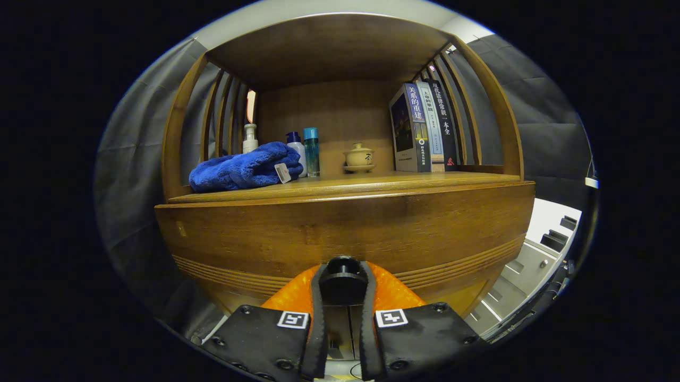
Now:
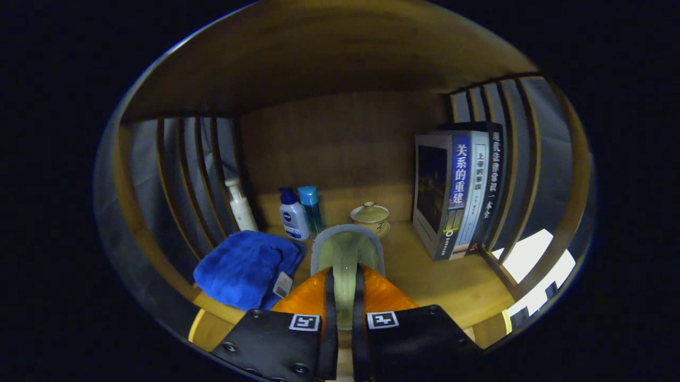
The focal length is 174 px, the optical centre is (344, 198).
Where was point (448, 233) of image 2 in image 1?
[421, 142]
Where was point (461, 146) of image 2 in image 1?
[411, 88]
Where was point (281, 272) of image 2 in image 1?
[281, 163]
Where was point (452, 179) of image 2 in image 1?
[410, 105]
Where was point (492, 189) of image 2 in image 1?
[443, 113]
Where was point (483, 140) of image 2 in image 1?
[426, 85]
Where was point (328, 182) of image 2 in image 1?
[326, 137]
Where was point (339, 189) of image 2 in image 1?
[333, 142]
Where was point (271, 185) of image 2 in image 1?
[279, 137]
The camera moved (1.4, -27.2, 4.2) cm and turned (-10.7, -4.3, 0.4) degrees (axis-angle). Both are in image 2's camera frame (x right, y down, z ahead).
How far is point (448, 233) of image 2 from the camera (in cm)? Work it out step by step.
In image 1: (421, 142)
Lens distortion: too large to triangulate
Depth by eye: about 25.3 cm
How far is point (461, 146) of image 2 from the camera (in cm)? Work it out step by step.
In image 1: (411, 88)
Lens distortion: too large to triangulate
Depth by eye: about 19.7 cm
